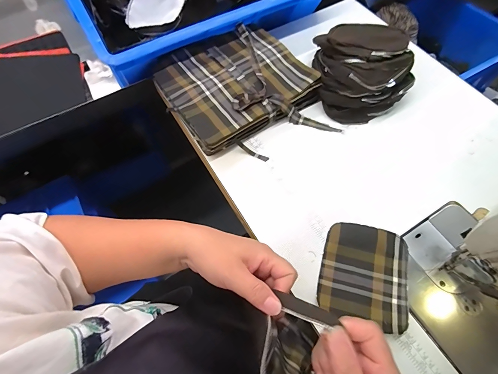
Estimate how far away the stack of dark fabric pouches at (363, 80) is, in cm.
51.7
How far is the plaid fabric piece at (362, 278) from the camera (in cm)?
39.0
